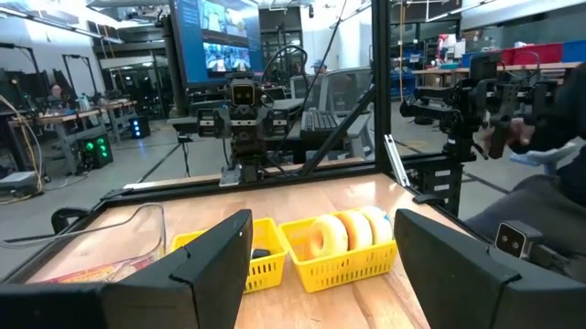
How far is it, along the gripper's heading, from the fingertips to the doughnut seen at x=328, y=236? Reply in plain English.
=> Looking down the gripper's axis, the fingertips are behind the doughnut seen at x=328, y=236 by 10.6 inches.
Test item: indicate whether the doughnut seen at x=328, y=236 is located left or right of the gripper. Reply in plain English.
=> Horizontally, the doughnut seen at x=328, y=236 is offset from the gripper to the right.
According to the camera on the gripper, do we move up or down to point at the doughnut seen at x=328, y=236? Reply in plain English.
=> In my own camera frame, to point at the doughnut seen at x=328, y=236 I have to go down.
